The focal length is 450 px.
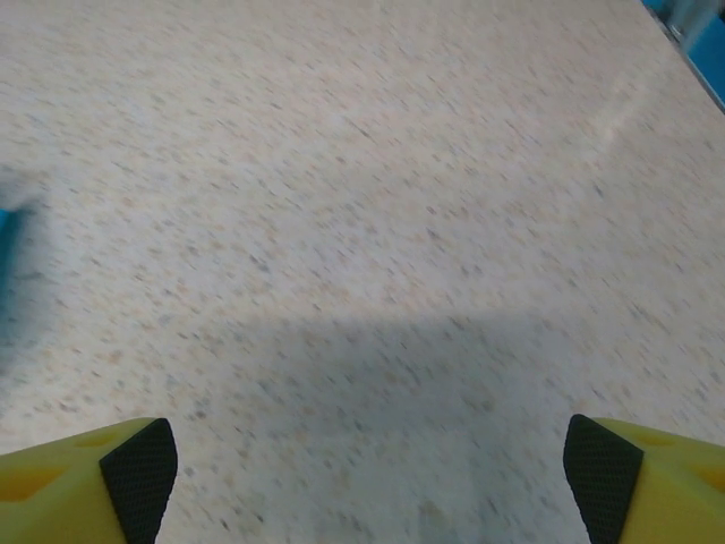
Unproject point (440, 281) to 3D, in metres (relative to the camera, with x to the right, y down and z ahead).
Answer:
(0.036, 0.002, 0.209)

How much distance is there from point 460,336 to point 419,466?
5.8cm

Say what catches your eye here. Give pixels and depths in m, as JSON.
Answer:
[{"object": "plane", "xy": [9, 243], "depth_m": 0.203}]

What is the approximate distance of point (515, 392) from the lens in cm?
18.2

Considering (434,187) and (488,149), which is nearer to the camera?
(434,187)

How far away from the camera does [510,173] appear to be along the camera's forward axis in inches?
9.90

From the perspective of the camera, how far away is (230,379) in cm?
17.7

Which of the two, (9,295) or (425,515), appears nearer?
(425,515)

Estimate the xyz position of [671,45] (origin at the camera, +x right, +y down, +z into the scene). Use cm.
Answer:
(23.9, -18.0, 34.2)

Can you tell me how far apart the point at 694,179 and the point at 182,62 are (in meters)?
0.325

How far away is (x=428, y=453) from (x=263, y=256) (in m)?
0.113

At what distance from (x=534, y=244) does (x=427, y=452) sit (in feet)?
0.390

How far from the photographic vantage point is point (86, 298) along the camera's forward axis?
19.1 centimetres

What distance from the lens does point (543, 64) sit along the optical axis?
12.41 inches

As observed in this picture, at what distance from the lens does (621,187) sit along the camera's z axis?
0.252 m

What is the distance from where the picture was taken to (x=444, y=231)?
225 mm

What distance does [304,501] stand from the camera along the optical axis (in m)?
0.155

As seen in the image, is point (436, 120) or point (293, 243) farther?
point (436, 120)
